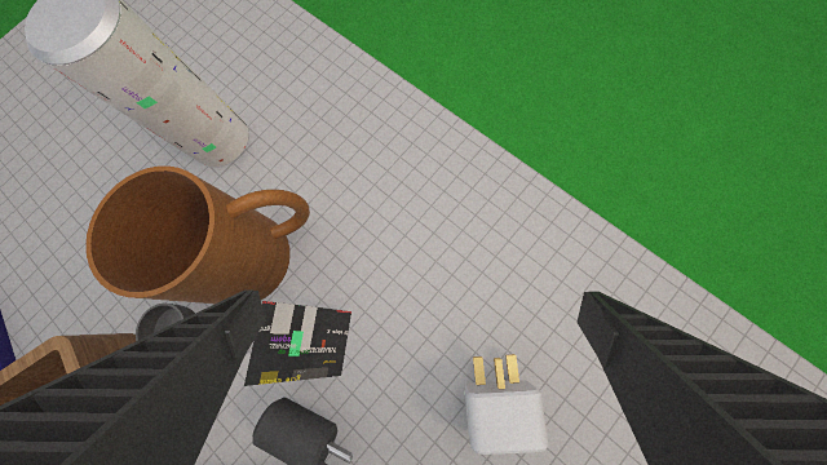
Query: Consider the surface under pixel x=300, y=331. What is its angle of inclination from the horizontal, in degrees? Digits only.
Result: 65
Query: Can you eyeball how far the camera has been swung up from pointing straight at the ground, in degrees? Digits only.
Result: 15
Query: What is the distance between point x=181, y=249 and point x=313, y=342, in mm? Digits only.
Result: 125
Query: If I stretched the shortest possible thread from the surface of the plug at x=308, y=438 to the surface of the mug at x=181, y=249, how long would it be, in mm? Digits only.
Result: 73
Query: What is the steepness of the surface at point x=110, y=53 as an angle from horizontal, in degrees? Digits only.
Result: 90
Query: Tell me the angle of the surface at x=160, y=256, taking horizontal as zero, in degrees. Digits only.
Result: 90
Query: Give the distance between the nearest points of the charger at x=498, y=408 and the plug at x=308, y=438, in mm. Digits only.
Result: 75
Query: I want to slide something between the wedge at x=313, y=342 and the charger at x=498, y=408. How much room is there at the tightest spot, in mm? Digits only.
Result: 88
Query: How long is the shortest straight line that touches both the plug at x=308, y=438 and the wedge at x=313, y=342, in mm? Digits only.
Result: 17
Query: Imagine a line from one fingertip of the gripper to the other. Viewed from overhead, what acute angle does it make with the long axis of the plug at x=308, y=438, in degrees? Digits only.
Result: 23
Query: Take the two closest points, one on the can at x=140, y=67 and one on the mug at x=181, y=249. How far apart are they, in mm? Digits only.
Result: 47
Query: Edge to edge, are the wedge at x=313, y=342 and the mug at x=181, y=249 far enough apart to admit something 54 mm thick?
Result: no
